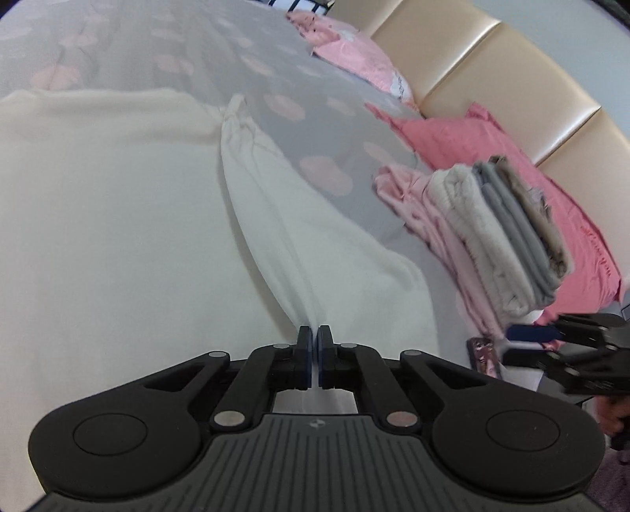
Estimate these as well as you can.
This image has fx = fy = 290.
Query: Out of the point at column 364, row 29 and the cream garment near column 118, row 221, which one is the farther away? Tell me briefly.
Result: Looks like the point at column 364, row 29.
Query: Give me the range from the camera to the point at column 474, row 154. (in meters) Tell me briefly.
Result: 0.581 m from the camera.
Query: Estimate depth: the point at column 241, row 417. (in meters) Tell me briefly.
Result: The point at column 241, row 417 sits about 0.060 m away.
